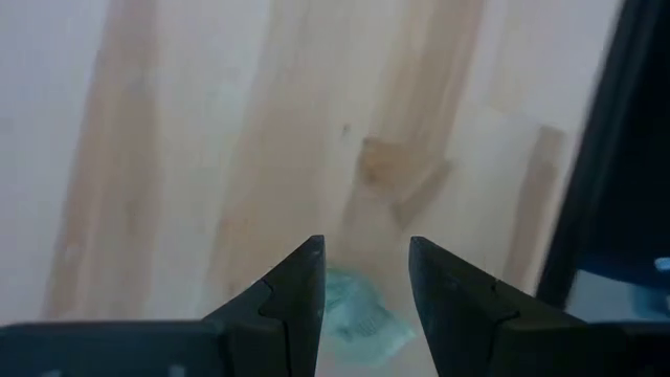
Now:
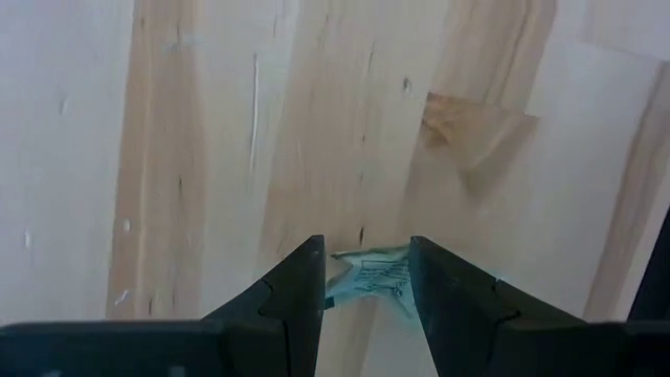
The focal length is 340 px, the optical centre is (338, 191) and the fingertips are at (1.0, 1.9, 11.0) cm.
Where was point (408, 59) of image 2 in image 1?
[349, 107]
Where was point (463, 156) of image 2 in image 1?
[394, 192]
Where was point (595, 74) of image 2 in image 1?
[495, 131]
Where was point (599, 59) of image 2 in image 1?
[495, 120]
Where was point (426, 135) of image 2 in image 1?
[362, 174]
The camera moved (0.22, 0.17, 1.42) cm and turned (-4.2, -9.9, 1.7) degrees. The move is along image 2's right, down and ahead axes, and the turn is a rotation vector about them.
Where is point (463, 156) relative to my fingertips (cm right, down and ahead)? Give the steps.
In image 1: (394, 192)
Lens distortion: small
With the camera's turn undone = (394, 192) rotated by (4.2, 9.9, -1.7) degrees = (457, 164)
Disparity in y = 164 - 156 = 8 px, too small to triangulate
Estimated depth ≈ 11.5 cm
Right of the camera = (x - centre x) * depth / focal length = (463 - 338) * 11.5 / 340 = 4.2 cm
Down from the camera = (y - centre y) * depth / focal length = (156 - 191) * 11.5 / 340 = -1.2 cm
Offset = (right, down, depth) - fingertips = (4.2, -1.2, 11.5) - (1.0, 1.9, 11.0) = (3.2, -3.1, 0.5) cm
Between the fingers? no
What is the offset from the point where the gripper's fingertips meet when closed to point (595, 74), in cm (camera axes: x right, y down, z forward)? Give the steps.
In image 1: (495, 131)
Lens distortion: small, but there's too little parallax to triangulate reliably
Estimated depth ≈ 11.3 cm
Right of the camera ≈ 8.7 cm
Down from the camera ≈ -3.9 cm
Offset = (right, down, depth) - fingertips = (8.7, -3.9, 11.3) - (1.0, 1.9, 11.0) = (7.7, -5.8, 0.3) cm
Between the fingers? no
